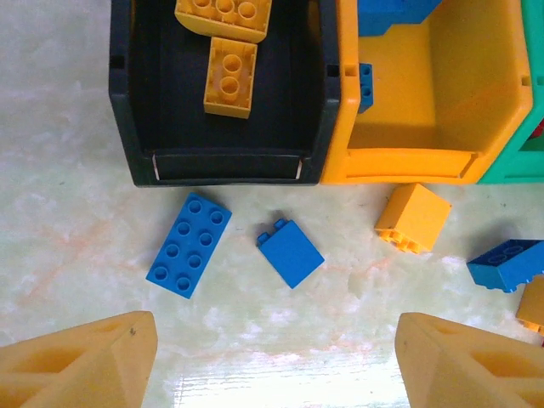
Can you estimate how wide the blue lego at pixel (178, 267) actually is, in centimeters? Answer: Around 3.1 cm, I'd say.
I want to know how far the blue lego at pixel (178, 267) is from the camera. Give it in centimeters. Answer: Somewhere near 21.9 cm.
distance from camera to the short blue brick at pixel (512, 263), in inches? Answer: 9.6 in.
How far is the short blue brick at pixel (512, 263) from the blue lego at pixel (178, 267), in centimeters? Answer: The distance is about 24.1 cm.
